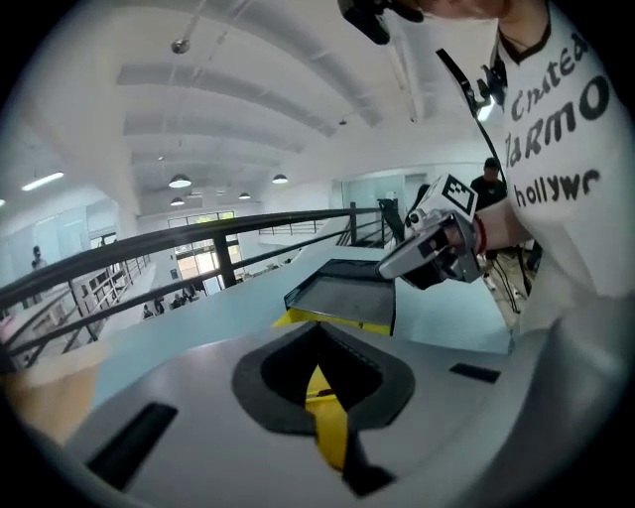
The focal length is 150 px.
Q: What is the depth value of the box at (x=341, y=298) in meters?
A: Somewhere near 0.30 meters.
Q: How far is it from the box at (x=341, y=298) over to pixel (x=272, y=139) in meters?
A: Estimated: 5.48 meters.
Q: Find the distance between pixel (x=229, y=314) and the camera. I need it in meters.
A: Roughly 0.38 meters.
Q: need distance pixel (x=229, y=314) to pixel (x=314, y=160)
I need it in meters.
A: Approximately 5.70 meters.
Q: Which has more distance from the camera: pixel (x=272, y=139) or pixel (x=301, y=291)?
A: Pixel (x=272, y=139) is more distant.
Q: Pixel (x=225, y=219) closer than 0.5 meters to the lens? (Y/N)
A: N
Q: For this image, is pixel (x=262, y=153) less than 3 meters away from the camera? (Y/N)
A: N
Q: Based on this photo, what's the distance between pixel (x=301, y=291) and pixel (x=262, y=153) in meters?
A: Approximately 5.88 meters.
